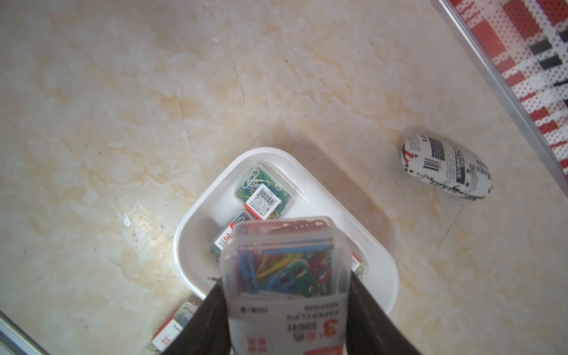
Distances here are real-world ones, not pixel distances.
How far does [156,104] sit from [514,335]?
0.67 meters

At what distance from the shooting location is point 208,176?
26.7cm

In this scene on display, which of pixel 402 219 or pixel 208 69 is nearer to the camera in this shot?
pixel 208 69

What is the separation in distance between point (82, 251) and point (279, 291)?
0.30 meters

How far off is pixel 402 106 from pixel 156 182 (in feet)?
1.23

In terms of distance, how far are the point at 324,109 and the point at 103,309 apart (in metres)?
0.38

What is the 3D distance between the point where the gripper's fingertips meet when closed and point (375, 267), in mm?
210

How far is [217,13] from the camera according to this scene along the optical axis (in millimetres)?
271

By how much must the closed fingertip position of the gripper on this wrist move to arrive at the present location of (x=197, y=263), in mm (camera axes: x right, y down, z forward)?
(-104, 46, 136)

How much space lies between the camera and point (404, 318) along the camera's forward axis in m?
0.31

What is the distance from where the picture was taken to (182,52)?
263 millimetres

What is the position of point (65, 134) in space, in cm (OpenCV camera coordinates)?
(-26.6, -4.5, 23.9)

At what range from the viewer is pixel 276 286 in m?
0.07

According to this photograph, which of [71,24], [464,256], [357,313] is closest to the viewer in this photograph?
[357,313]

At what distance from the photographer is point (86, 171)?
0.795 ft

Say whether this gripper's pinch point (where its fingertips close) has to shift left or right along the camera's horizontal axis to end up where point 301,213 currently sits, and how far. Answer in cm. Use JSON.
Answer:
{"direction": "right", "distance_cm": 2.2}

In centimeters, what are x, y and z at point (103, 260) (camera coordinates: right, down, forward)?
(-22.4, 9.7, 24.3)

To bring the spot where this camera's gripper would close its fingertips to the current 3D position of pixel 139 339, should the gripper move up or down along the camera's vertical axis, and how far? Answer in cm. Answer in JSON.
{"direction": "down", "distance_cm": 14.1}

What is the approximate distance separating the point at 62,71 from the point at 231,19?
21.5cm

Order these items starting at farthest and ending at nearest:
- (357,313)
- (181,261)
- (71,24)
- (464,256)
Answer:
(464,256), (71,24), (181,261), (357,313)

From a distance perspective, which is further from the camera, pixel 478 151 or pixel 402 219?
pixel 478 151

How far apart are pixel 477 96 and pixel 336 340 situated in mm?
448

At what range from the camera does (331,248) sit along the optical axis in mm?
73

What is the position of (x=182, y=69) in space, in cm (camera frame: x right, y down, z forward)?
(-13.7, -13.0, 26.3)

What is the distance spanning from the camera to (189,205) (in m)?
0.26

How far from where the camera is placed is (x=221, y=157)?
270 mm
